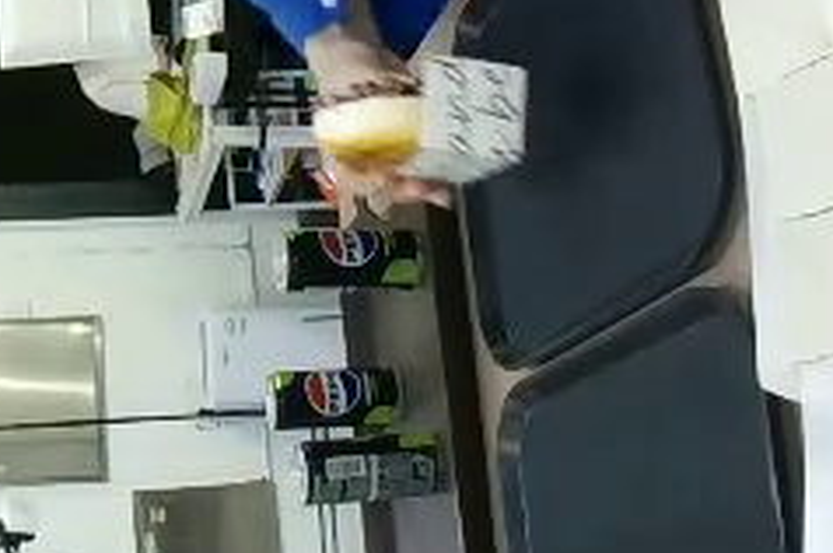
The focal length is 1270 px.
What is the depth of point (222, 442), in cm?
388.3
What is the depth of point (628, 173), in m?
0.661
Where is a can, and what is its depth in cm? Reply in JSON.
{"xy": [362, 397], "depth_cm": 109.3}
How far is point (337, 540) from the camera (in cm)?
368.0
